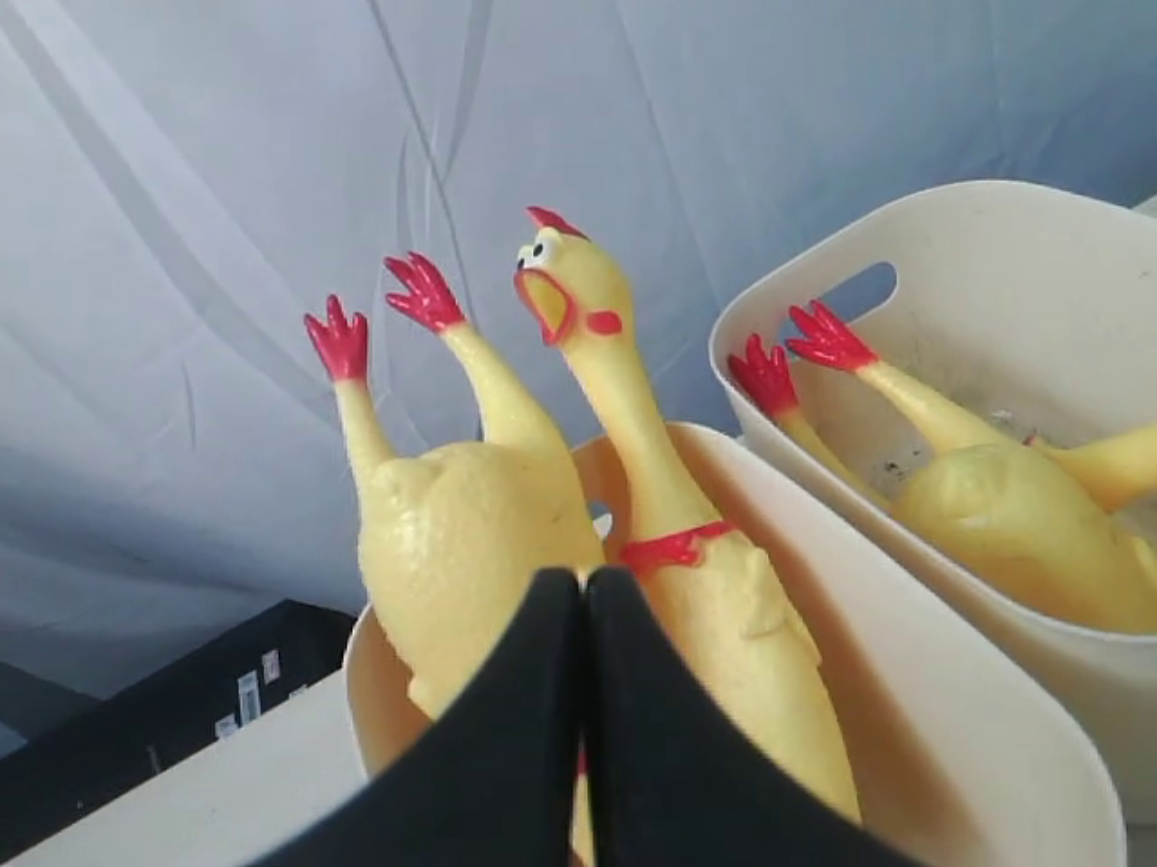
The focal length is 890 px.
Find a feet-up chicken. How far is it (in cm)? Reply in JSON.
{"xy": [474, 531], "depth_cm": 29.2}
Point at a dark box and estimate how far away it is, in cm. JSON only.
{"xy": [165, 725], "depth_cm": 84.2}
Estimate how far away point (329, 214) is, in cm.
53.3
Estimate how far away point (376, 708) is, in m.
0.324
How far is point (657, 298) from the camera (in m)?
0.642
